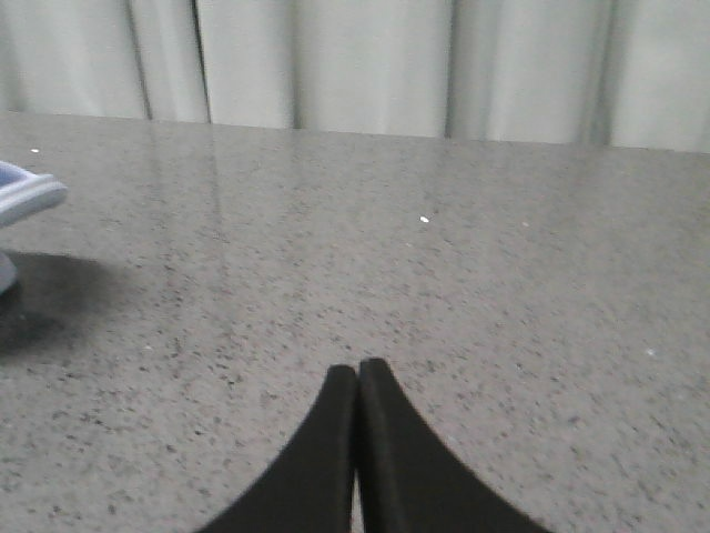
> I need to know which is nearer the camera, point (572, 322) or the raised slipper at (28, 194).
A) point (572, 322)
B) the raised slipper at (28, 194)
B
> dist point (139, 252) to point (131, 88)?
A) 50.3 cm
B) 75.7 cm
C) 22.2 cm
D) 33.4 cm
D
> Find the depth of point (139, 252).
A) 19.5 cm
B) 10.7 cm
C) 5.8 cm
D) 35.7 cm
D
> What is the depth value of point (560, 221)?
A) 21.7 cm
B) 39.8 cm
B
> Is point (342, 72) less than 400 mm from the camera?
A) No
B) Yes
A
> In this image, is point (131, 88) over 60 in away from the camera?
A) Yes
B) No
B
